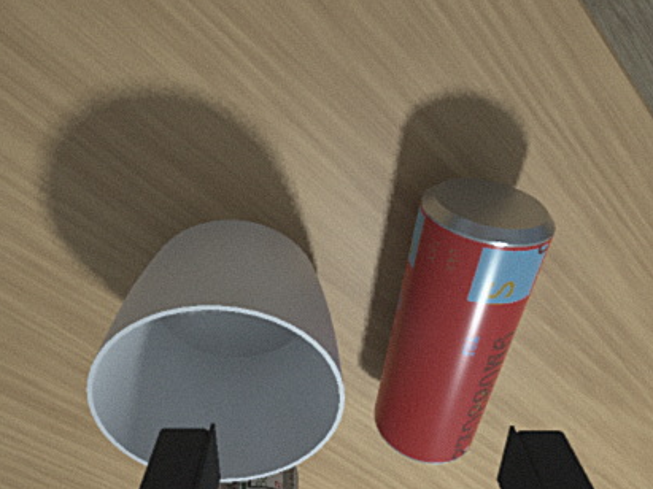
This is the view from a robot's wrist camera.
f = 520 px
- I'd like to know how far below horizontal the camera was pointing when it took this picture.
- Approximately 59 degrees
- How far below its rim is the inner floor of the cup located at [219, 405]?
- Approximately 6.8 cm
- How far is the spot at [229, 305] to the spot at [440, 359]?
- Approximately 9.7 cm
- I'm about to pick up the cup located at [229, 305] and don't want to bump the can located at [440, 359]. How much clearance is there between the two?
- Approximately 2.9 cm
